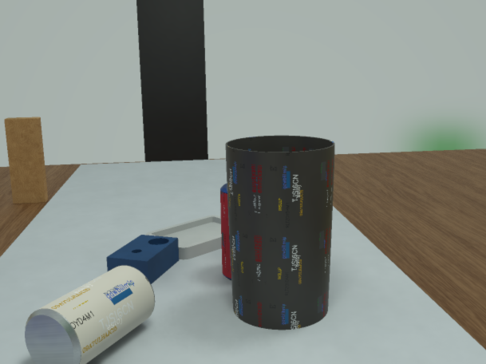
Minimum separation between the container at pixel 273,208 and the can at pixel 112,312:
8.8 centimeters
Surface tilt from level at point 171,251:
90 deg
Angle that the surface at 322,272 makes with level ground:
88 deg
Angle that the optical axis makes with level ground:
13 deg
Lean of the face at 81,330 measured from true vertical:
27 deg
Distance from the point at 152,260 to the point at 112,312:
18.2 centimeters
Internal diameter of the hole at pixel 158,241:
2.9 centimeters
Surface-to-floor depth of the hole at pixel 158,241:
0.8 centimeters
